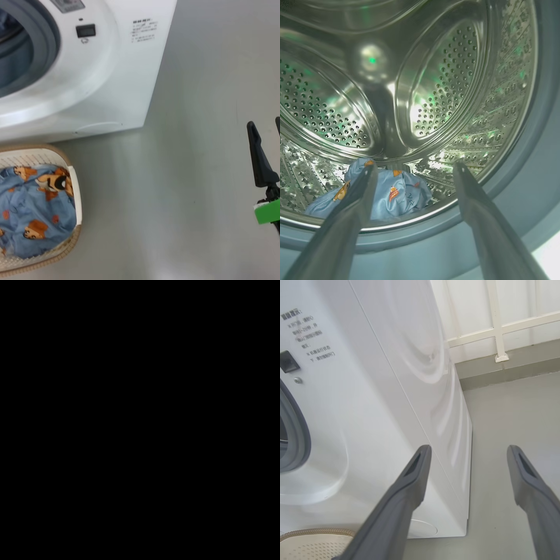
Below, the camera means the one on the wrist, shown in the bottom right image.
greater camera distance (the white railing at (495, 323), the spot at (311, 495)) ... The white railing at (495, 323)
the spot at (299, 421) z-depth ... 12 inches
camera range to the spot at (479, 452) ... 25 inches
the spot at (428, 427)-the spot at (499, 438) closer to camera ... The spot at (428, 427)
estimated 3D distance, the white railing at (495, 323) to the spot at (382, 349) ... 31 inches
